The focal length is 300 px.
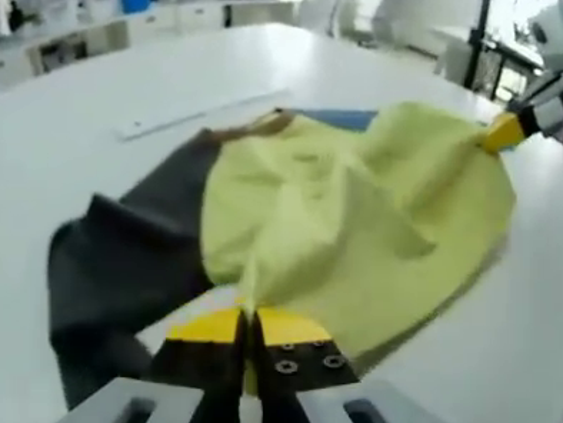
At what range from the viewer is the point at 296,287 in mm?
138

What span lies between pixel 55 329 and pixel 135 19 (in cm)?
222.6

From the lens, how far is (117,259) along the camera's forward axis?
210mm

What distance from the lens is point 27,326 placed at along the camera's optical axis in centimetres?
15.9

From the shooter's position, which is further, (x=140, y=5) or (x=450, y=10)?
(x=450, y=10)

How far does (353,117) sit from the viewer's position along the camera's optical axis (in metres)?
0.42

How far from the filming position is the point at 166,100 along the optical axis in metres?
0.45

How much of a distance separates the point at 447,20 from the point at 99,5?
4.28 meters

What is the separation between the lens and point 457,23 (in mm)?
3131

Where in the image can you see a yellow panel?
[349, 217]

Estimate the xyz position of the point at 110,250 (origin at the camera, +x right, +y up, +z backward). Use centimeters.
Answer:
(-13.4, -3.4, -21.3)

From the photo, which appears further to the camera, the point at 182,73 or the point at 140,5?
the point at 140,5

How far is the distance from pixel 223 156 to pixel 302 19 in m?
2.48

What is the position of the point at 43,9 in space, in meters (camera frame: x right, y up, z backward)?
(-1.525, 1.297, -1.176)

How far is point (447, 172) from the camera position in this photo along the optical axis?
230 millimetres

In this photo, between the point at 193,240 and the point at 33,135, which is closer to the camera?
the point at 193,240

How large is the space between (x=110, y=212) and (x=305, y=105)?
0.33 m

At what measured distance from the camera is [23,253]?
0.20 meters
